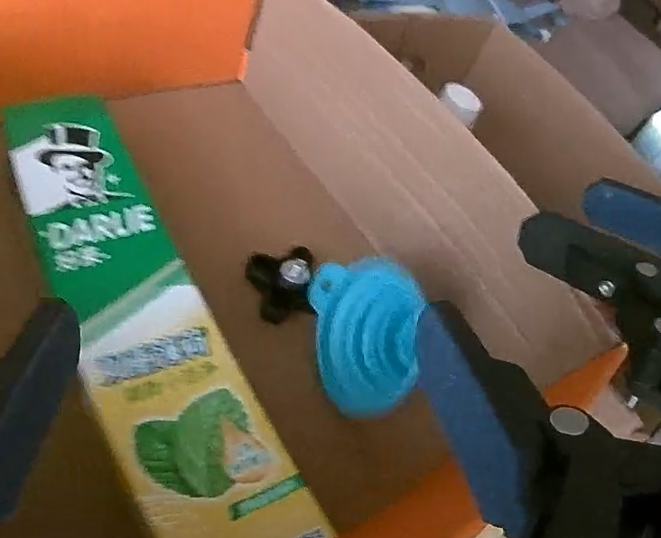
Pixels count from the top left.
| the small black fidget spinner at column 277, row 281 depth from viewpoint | 26.9 cm |
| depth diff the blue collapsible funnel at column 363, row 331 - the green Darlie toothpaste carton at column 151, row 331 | 5.1 cm |
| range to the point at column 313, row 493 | 23.0 cm |
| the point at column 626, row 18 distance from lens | 179.1 cm |
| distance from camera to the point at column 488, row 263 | 27.5 cm |
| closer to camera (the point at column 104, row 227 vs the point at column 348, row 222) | the point at column 104, row 227 |
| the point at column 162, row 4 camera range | 27.7 cm |
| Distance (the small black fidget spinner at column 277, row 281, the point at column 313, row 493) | 10.2 cm |
